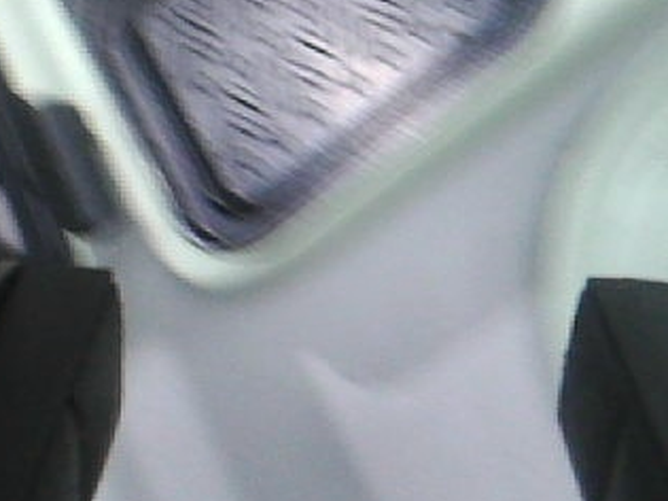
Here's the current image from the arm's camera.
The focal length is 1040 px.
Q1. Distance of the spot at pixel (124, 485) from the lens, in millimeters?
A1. approximately 378mm

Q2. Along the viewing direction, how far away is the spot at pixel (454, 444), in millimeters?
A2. approximately 330mm

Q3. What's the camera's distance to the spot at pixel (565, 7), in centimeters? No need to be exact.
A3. approximately 27cm

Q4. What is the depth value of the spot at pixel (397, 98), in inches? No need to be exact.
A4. approximately 11in

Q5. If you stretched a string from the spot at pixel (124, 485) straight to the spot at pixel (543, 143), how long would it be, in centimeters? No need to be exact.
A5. approximately 19cm

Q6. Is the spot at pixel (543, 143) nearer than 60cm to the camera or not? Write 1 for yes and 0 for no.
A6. 1

